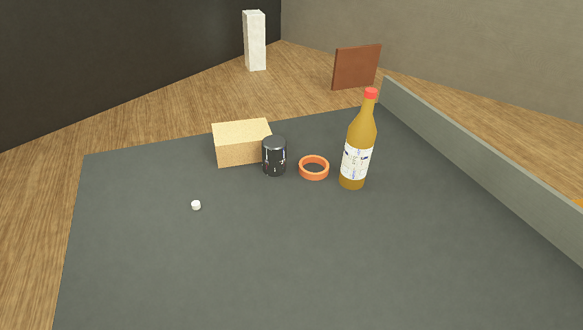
| point (368, 95) observed depth | 730 mm |
| the box at (239, 141) depth | 919 mm |
| viewer distance to the can at (273, 155) | 874 mm |
| camera depth of the bottle at (359, 144) | 796 mm |
